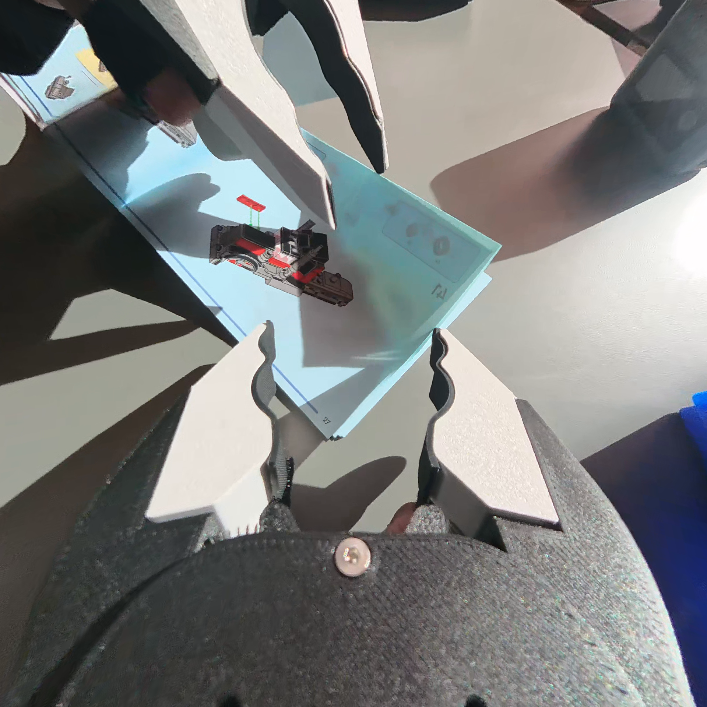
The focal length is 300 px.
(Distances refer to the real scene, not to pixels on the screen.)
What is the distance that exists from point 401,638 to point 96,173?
0.837 ft

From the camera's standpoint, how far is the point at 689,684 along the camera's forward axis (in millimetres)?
123

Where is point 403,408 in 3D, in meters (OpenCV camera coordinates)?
(0.026, 0.029, 0.154)

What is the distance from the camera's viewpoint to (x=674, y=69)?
6.86 inches

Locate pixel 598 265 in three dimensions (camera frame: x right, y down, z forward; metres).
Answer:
(0.148, -0.053, 0.179)

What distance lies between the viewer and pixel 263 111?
0.105 meters

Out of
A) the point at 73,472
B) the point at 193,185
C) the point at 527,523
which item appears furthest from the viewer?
the point at 193,185

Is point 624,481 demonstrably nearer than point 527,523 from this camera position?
No

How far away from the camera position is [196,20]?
3.51 inches

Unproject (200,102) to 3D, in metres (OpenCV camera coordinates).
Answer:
(-0.053, -0.088, 0.104)

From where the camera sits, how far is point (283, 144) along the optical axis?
0.112 metres

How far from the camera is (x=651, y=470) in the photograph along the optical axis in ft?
0.480

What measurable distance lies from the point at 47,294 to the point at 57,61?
0.196m

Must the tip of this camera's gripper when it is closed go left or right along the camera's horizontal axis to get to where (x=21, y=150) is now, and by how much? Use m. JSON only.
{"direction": "left", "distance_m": 0.221}

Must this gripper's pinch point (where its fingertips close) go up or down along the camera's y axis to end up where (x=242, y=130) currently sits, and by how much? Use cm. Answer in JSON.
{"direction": "up", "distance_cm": 6.6}

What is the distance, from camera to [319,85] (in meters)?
0.219

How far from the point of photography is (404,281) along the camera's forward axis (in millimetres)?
163

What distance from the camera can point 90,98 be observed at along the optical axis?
0.208 metres

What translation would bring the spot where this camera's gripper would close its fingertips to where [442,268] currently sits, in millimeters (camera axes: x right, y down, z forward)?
(46, -28, -4)

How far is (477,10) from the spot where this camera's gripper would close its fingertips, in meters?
0.303

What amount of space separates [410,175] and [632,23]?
248 mm

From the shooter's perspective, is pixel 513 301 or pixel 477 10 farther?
pixel 477 10

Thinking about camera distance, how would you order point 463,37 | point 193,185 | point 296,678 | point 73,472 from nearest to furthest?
point 296,678 < point 73,472 < point 193,185 < point 463,37

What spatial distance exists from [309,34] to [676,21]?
21.1 cm

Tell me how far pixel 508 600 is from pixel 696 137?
27.3cm

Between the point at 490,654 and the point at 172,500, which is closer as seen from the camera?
the point at 490,654

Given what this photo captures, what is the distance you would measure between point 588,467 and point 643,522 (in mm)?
32
